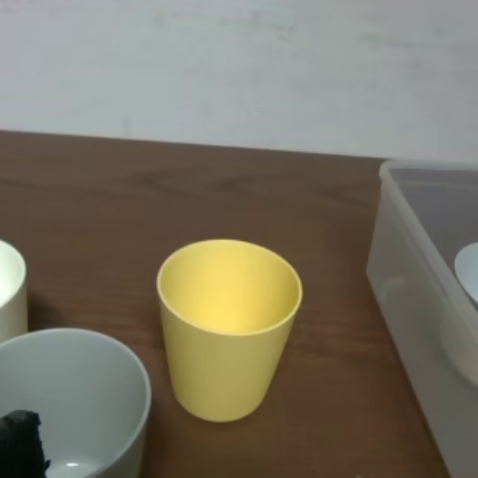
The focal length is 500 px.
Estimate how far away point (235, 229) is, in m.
0.46
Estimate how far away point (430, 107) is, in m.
0.60
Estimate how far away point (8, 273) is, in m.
0.26
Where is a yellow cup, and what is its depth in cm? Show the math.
Location: (229, 286)
Endpoints: (229, 240), (229, 419)
Size in the image = 419 − 240 = 179 px
Actual size ≈ 10.3 cm
Depth = focal length × actual size ÷ size in the image = 500 × 10.3 ÷ 179 = 28.8 cm
